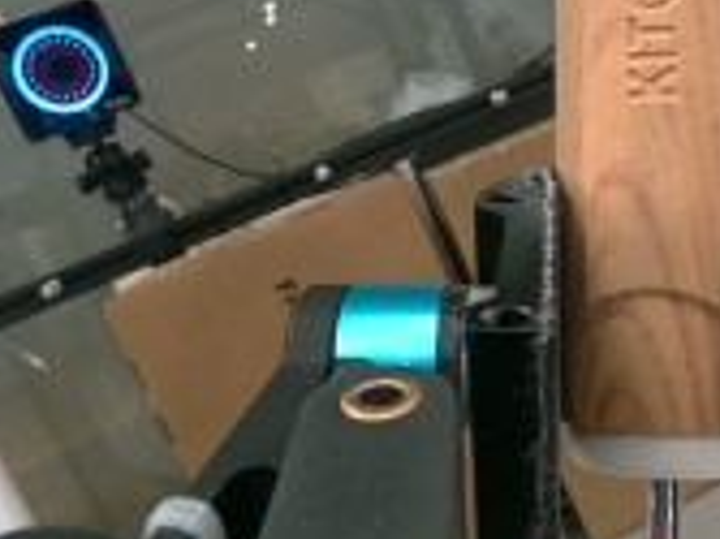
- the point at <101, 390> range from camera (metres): 2.7
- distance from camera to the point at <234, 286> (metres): 2.0
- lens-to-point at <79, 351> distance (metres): 2.7
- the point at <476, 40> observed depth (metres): 2.6
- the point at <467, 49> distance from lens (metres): 2.6
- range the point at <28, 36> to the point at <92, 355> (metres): 1.8
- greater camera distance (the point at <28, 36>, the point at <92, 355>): point at <92, 355>
